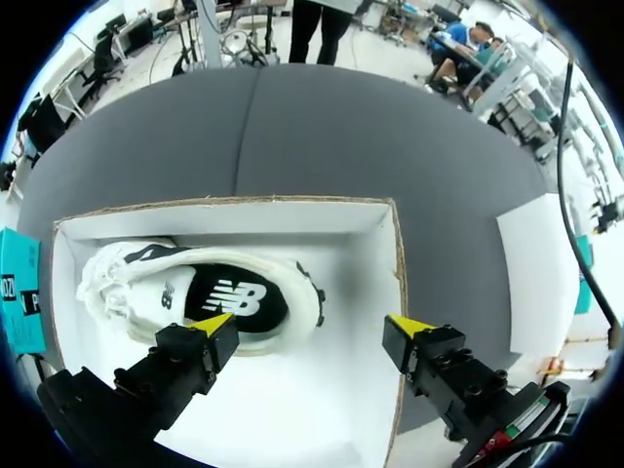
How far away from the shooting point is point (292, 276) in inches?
5.13

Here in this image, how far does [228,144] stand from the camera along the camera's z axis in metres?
0.245

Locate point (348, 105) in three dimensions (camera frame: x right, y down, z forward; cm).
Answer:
(6.0, -22.8, 29.3)

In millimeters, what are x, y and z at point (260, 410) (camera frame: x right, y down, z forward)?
(-62, 201, 174)

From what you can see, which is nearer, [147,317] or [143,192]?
[147,317]

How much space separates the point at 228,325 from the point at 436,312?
0.260m

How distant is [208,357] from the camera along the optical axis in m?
0.071

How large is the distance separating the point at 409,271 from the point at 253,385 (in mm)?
233

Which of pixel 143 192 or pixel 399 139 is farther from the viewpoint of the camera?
pixel 399 139

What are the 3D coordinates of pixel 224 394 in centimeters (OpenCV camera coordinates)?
(-10.3, 18.0, 17.3)

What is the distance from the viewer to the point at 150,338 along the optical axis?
0.110 metres

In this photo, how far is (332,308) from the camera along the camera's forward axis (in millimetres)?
213

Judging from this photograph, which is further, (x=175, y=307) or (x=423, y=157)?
(x=423, y=157)

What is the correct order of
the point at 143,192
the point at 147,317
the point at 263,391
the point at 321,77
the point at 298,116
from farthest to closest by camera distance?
the point at 321,77 > the point at 298,116 > the point at 143,192 > the point at 263,391 > the point at 147,317

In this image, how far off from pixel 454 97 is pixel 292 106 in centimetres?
152.3

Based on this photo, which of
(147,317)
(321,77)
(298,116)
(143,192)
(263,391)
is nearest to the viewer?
(147,317)

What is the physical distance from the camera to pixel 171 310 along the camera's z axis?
11.5 centimetres

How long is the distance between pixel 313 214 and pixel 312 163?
136 mm

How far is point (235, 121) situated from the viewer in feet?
0.838

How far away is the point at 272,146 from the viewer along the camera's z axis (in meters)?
0.252

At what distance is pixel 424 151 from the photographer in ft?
0.966

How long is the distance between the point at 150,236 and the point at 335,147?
253 millimetres

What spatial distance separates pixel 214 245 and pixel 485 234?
1.411ft
